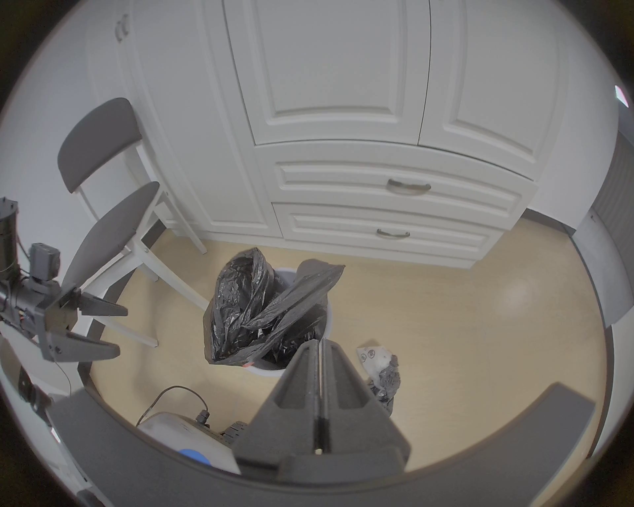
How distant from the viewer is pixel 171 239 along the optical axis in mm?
886

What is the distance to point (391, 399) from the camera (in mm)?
348

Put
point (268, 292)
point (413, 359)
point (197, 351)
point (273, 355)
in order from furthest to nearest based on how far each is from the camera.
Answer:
point (197, 351) > point (413, 359) > point (273, 355) > point (268, 292)

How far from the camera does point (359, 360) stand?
0.45 m

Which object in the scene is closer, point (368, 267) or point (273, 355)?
point (273, 355)

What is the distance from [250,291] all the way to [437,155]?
476 mm

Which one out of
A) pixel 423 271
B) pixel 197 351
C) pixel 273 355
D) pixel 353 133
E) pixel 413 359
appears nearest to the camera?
pixel 353 133

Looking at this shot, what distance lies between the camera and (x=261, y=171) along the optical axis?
44.3cm

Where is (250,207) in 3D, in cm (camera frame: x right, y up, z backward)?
(-23.7, 16.7, -57.5)

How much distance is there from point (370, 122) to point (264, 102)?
0.24 metres

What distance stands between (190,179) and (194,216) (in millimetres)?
221

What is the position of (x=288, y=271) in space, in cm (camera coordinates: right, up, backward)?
(-6.5, -3.9, -38.8)

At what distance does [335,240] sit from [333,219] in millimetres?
97

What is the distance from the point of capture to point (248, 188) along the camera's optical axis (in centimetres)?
51.1

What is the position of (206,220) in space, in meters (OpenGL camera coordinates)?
(-0.509, 0.153, -0.692)

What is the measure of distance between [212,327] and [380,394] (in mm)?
425

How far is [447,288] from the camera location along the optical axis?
1.827ft

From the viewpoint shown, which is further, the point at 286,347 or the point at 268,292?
the point at 286,347

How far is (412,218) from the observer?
467 mm

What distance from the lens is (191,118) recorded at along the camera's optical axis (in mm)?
329

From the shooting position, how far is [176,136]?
14.78 inches

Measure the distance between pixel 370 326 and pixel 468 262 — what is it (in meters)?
0.49
